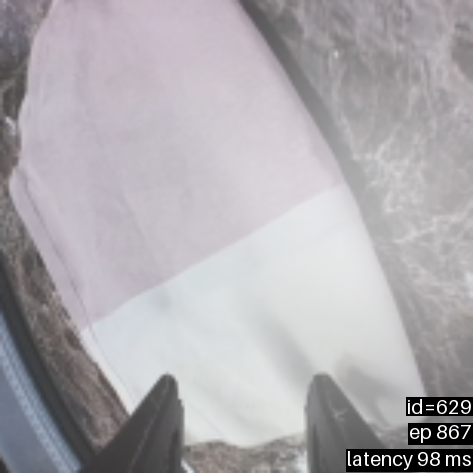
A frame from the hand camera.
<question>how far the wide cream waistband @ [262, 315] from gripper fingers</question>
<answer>About 3.1 cm.</answer>
